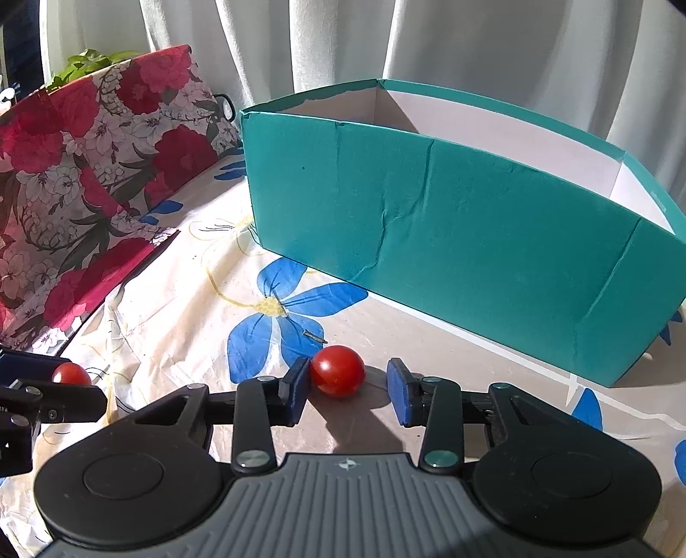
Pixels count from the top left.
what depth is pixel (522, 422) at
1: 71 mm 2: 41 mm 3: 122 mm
1
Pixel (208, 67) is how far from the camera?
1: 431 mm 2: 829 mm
1
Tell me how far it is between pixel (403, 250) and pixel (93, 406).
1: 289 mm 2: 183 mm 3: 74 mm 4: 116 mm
2
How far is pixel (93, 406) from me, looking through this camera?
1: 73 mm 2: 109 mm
2
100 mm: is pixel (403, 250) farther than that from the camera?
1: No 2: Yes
2
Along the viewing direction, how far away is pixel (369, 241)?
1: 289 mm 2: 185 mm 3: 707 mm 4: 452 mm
2
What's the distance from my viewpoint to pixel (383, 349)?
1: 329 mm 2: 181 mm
2
